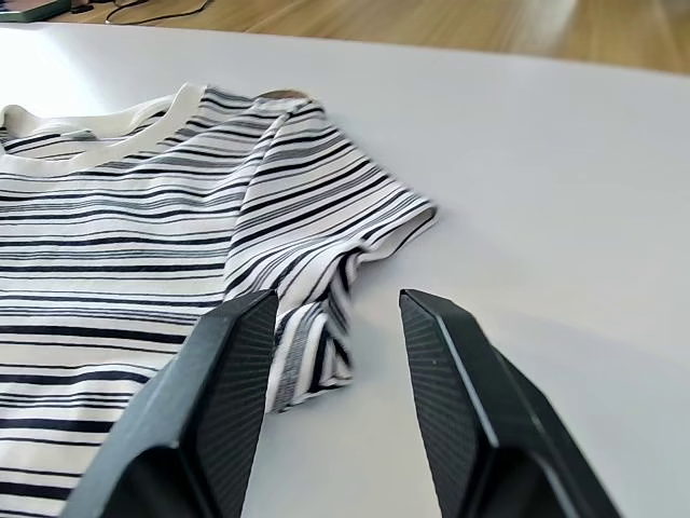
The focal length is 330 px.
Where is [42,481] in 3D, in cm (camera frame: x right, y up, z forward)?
(-9.9, -6.7, 10.5)

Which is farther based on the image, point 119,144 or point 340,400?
point 119,144

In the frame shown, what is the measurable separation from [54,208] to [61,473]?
0.153m

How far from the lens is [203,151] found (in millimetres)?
209

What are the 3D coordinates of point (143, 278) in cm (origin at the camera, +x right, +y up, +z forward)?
(-9.5, 0.0, 15.7)

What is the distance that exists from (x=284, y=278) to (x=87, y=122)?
22.4cm

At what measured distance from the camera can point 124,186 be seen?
0.198 meters

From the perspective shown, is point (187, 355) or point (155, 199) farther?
point (155, 199)

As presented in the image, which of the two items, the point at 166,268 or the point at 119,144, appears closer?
the point at 166,268

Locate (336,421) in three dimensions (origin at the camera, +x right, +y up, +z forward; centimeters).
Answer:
(-0.2, -4.8, 11.0)

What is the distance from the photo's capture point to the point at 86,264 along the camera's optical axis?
165 mm

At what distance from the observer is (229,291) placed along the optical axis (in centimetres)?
14.4

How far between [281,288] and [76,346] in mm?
89

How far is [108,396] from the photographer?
121mm

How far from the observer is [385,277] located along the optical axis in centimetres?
14.5

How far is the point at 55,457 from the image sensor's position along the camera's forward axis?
0.110 m

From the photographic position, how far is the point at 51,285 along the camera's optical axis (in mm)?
158

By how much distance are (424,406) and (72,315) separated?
0.506 ft

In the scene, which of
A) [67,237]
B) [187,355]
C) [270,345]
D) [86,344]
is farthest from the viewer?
[67,237]

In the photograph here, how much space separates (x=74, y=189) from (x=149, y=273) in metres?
0.097

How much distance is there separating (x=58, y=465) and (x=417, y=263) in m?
0.152

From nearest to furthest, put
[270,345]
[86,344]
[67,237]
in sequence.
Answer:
[270,345] < [86,344] < [67,237]

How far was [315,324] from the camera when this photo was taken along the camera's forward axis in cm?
11.9
